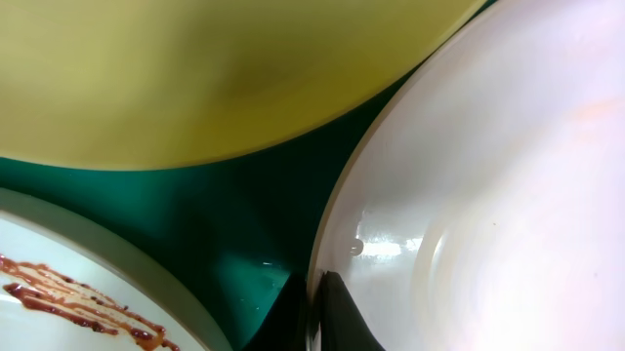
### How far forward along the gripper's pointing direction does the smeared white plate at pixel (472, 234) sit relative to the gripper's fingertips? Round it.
1 centimetre

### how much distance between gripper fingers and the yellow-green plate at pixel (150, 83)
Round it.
7 centimetres

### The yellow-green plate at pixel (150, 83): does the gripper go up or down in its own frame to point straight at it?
up

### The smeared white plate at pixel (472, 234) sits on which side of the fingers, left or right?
right

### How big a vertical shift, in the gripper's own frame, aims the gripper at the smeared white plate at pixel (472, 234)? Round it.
up: 1 centimetre

